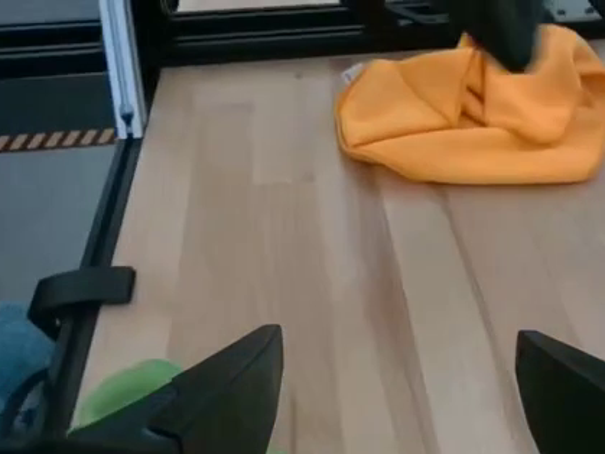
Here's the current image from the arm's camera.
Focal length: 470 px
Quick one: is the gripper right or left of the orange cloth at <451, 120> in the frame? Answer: Left.
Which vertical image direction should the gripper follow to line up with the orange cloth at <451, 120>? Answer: Up.
